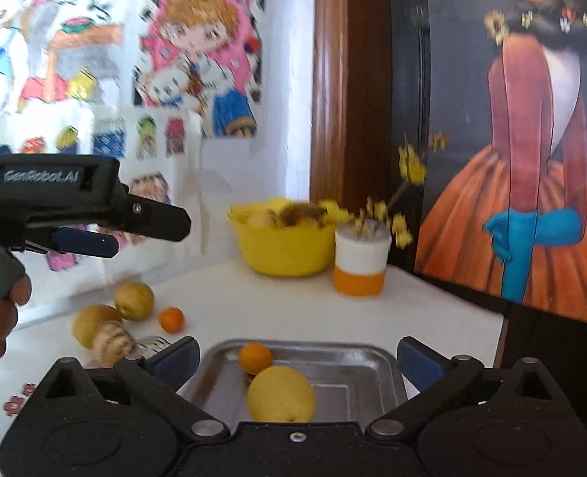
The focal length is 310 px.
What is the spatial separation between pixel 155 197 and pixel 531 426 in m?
0.49

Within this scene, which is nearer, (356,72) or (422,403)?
(422,403)

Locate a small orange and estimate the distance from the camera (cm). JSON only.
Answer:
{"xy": [255, 357], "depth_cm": 28.1}

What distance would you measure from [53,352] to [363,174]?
25.38 inches

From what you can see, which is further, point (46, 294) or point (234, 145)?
point (234, 145)

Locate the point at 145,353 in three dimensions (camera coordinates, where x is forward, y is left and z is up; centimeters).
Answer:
(31.1, 17.5, -13.1)

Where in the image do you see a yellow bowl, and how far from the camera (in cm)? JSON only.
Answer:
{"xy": [285, 247], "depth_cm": 46.2}

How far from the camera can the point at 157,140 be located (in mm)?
421

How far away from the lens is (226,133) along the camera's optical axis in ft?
1.71

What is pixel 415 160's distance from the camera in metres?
0.30

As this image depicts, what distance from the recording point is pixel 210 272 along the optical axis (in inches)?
20.75

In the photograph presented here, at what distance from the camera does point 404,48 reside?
24.25 inches

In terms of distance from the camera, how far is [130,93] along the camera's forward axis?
14.46 inches

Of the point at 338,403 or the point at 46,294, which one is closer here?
the point at 338,403

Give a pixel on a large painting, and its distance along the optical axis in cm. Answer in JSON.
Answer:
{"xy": [541, 167], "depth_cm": 49.5}

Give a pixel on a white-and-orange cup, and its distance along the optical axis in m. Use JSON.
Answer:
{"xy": [360, 266], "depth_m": 0.424}

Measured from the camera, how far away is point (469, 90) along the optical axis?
1.812 ft

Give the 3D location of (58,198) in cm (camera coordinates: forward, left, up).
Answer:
(9.0, 8.9, 1.8)

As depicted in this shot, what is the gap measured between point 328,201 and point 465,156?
344 millimetres

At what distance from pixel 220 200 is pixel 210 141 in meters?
0.11

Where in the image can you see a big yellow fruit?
(281,394)

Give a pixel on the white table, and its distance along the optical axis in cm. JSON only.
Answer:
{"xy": [278, 307], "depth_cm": 42.4}

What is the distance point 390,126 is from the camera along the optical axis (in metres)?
0.70
